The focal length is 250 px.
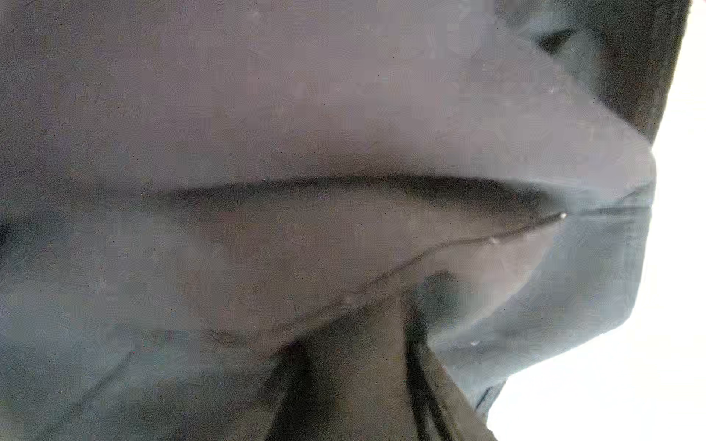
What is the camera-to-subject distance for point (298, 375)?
6.9 cm

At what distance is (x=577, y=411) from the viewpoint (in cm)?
15.9

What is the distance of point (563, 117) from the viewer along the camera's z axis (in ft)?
0.23

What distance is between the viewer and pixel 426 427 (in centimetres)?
7.0

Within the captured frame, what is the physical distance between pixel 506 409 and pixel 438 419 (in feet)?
0.43

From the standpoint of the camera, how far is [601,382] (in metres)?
0.16

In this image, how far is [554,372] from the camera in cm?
15.4

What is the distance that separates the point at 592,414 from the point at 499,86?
213mm

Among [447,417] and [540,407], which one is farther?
[540,407]

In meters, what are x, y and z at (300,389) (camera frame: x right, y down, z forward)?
(-0.015, 0.044, 0.067)

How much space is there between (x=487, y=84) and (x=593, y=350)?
186mm

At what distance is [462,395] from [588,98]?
88 mm

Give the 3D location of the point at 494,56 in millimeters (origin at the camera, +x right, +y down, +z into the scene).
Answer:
(37, -41, 67)

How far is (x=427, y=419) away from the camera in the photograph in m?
0.07

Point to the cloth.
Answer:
(305, 114)

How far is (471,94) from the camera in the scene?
65 mm

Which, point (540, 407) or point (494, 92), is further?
point (540, 407)

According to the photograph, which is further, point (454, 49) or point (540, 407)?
point (540, 407)
